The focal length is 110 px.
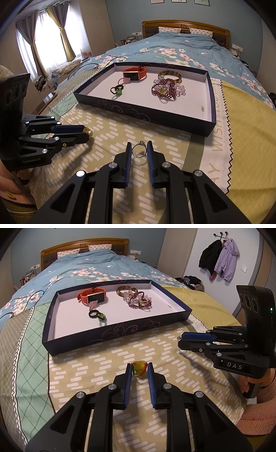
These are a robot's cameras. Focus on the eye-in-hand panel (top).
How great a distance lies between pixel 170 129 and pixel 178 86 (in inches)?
4.58

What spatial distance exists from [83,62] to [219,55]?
244.1 centimetres

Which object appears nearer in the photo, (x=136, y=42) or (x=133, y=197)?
(x=133, y=197)

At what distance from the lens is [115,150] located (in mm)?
145

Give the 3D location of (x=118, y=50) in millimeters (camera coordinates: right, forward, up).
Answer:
(-241, 1064, 839)

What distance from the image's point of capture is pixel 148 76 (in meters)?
0.27

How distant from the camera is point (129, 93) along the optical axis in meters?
0.23

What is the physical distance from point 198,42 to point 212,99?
1595mm

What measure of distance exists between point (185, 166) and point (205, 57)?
0.97 metres

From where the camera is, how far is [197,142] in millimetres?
131

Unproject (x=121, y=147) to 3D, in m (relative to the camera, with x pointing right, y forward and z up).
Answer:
(-0.024, 0.147, -0.040)

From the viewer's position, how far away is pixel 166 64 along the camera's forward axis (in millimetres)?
259

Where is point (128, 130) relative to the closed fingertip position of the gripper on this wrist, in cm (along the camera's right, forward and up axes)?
(-1.7, 3.6, 2.0)

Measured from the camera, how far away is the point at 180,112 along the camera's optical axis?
6.88 inches

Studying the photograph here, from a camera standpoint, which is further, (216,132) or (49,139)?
(216,132)

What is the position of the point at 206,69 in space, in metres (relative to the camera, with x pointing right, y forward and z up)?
(0.381, 0.459, 0.281)

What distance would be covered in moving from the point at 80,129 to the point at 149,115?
0.11 meters

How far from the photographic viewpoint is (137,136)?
0.508 ft

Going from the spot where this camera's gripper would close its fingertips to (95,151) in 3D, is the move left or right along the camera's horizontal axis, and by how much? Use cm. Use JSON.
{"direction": "left", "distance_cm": 6.6}

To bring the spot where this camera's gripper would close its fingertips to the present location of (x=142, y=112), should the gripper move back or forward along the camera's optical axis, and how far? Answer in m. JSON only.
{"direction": "forward", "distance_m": 0.030}

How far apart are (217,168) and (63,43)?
284.9 centimetres

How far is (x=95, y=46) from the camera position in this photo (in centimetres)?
191.1

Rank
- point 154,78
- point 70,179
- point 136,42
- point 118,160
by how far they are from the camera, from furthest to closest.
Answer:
point 136,42, point 154,78, point 118,160, point 70,179

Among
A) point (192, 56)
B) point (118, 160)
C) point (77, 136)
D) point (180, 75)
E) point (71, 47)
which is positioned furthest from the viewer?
point (71, 47)

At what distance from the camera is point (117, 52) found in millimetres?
1000

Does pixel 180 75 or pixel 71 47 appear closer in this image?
pixel 180 75

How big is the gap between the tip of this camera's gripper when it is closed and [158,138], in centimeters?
3.4
